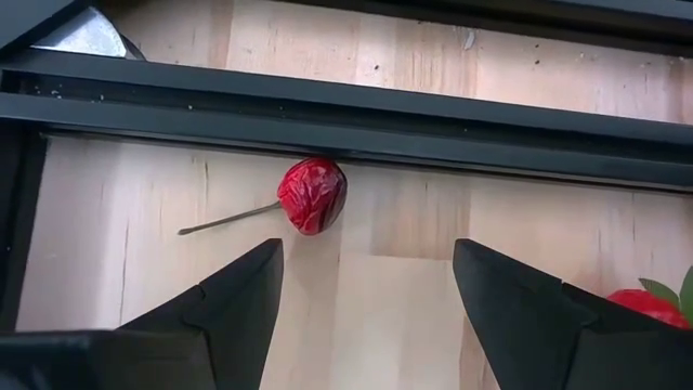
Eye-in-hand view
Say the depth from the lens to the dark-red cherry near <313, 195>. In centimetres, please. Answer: Roughly 10.5 cm from the viewpoint.
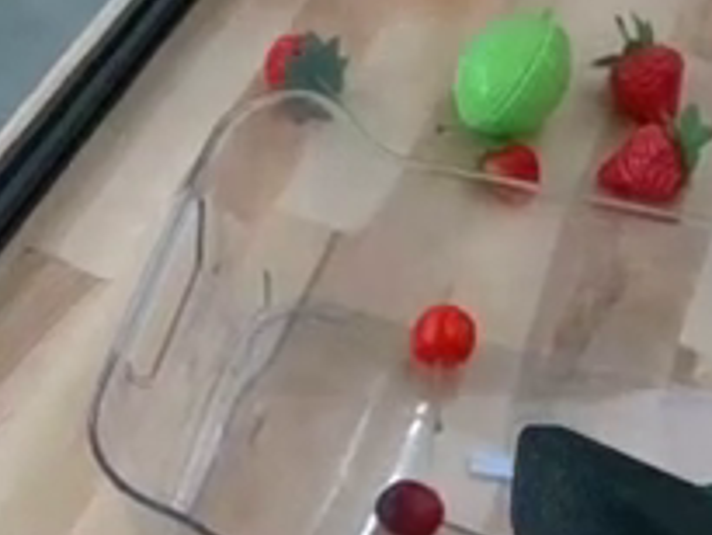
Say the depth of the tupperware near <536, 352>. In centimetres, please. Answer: Roughly 47.1 cm from the viewpoint.
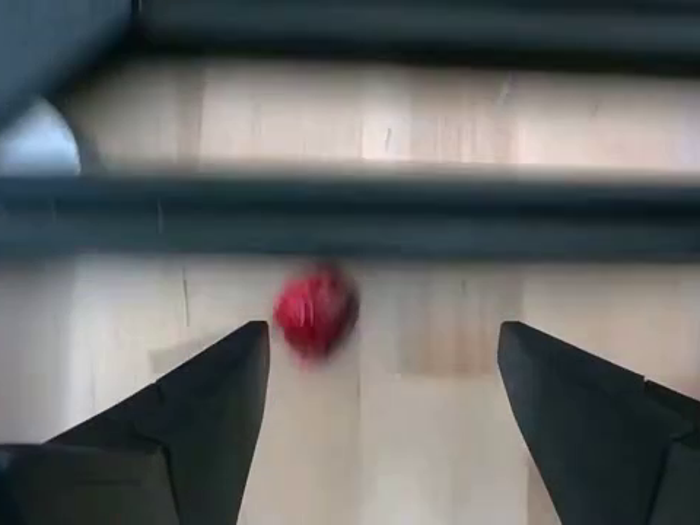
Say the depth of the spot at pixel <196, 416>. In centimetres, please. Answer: Roughly 6.5 cm from the viewpoint.
